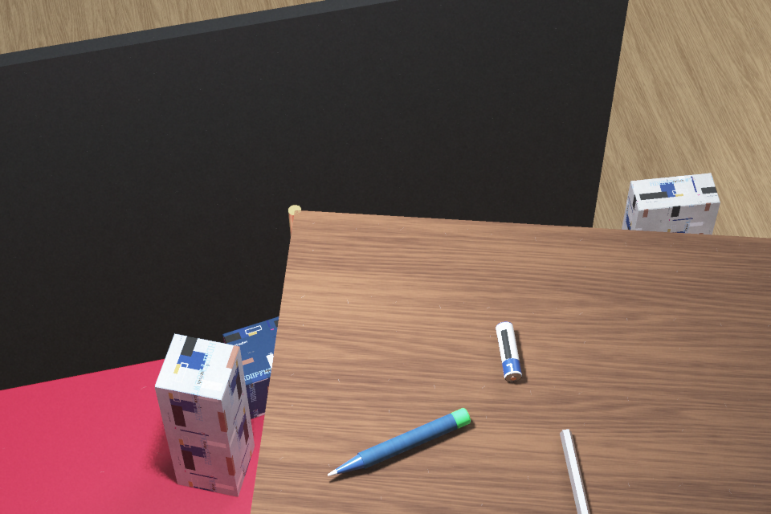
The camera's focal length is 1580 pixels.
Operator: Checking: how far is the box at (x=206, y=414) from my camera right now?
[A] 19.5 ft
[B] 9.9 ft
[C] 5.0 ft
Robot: C
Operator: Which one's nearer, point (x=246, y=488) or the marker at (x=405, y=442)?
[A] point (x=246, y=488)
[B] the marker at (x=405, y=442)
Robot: B
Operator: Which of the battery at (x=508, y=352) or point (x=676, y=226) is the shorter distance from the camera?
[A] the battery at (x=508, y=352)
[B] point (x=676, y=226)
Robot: A
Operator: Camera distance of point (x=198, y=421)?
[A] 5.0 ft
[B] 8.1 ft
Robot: A
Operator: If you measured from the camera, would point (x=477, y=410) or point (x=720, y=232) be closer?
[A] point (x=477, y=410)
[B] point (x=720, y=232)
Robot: A
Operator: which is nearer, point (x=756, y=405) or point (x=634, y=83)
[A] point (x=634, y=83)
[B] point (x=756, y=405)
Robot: B
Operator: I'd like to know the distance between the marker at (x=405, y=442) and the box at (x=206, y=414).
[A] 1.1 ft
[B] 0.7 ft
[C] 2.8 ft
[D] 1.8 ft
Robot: A
